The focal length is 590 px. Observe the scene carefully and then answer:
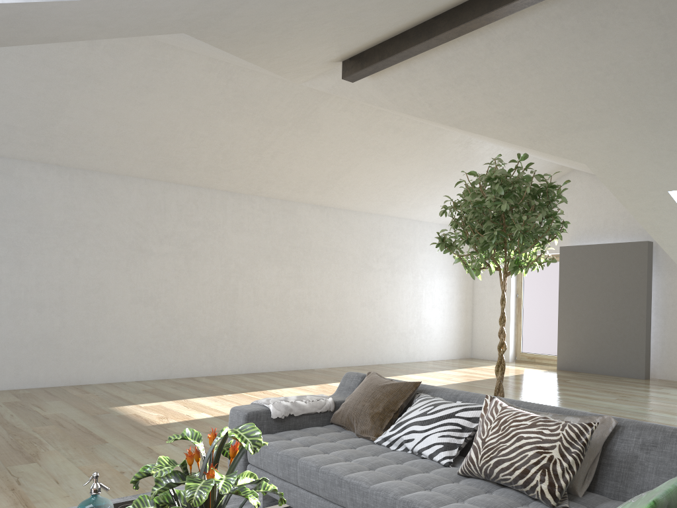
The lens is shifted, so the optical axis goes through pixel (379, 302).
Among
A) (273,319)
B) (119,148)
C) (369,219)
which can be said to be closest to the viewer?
(119,148)

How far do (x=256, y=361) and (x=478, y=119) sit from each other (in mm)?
5031

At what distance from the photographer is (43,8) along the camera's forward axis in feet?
8.64

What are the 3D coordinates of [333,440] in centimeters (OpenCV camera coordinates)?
(-25, 75, 317)

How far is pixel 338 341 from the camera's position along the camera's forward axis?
404 inches

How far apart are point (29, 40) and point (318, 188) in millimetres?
6476

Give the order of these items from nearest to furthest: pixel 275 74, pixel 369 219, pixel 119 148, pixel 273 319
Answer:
pixel 275 74, pixel 119 148, pixel 273 319, pixel 369 219

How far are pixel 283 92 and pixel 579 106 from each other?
11.1 ft

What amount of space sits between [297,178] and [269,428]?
6237 millimetres

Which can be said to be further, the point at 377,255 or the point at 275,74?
the point at 377,255

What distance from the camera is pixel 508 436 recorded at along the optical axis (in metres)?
2.39

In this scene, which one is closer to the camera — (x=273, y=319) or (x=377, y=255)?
(x=273, y=319)

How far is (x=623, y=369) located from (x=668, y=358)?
70 cm

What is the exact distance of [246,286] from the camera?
908cm

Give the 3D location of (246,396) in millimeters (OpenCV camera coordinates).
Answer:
(-1566, 1111, 6951)

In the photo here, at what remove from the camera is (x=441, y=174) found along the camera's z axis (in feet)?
32.3

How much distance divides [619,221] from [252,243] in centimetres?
624

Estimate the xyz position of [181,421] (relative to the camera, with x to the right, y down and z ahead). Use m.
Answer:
(-1.84, 1.11, 5.46)

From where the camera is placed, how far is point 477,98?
6.12m

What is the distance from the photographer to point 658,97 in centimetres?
531

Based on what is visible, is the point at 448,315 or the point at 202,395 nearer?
the point at 202,395

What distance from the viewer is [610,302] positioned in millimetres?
9935

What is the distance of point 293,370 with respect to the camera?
31.5 feet
